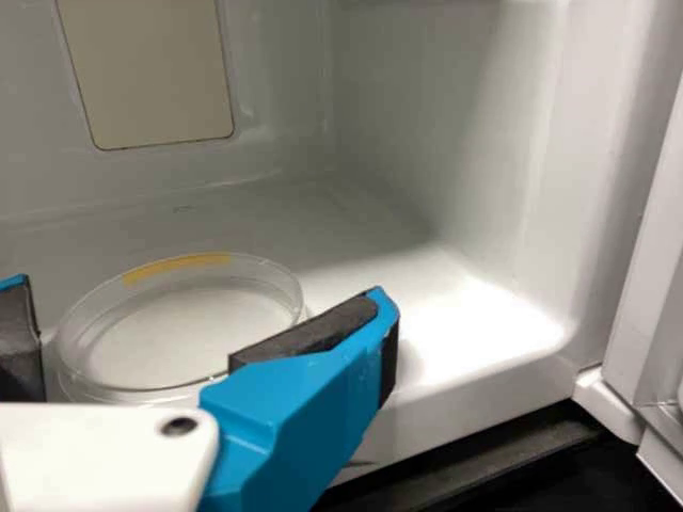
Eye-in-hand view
Determine whether the incubator located at (480, 160) is located at a distance greater than 20 cm from the camera. True or false?

True

What distance is pixel (465, 285) from the camera at? Tell me briefly.

It's 25.9 cm away.

nearer the camera? pixel (396, 208) or pixel (422, 145)
Tell me briefly.

Pixel (422, 145) is in front.

